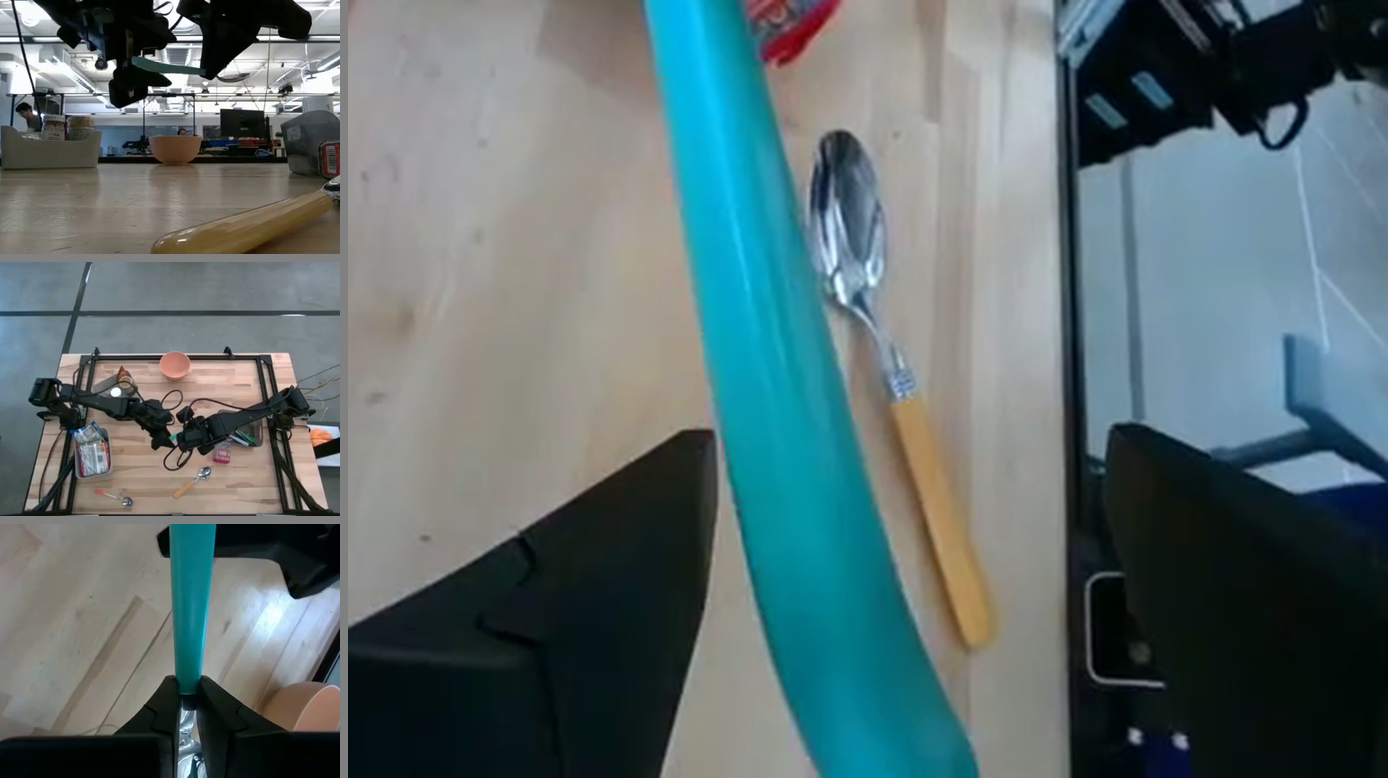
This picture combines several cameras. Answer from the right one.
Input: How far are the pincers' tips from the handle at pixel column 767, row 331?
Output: ~1.4 inches
